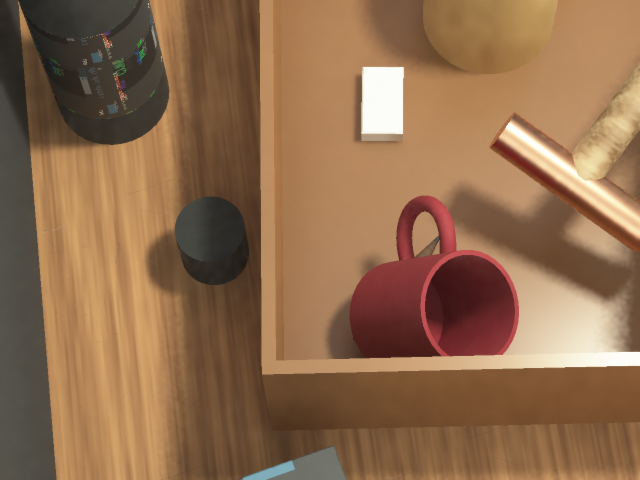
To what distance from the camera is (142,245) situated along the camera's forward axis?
1.132 m

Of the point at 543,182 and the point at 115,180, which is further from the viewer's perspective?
the point at 115,180

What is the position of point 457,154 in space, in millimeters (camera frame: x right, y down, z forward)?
(91, -57, 1147)

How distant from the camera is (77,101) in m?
1.103

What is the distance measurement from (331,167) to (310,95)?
55mm

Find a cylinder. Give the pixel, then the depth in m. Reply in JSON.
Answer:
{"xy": [212, 240], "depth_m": 1.086}

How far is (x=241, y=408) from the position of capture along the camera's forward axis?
1.090 meters

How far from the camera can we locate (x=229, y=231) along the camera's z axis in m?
1.088

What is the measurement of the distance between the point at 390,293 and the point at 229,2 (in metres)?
0.278

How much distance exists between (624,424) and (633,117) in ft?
0.639

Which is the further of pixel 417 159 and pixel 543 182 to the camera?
pixel 417 159

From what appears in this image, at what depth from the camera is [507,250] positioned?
112.2 centimetres

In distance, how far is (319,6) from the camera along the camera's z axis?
1191 millimetres

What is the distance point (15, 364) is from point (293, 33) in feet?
1.098

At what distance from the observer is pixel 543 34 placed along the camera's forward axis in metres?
1.150

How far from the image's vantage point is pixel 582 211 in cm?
105.0

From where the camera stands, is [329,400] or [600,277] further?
[600,277]

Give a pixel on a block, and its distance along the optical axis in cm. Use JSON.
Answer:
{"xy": [382, 104], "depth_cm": 114.7}

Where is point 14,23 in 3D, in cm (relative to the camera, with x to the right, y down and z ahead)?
(-20.6, -14.6, 116.5)
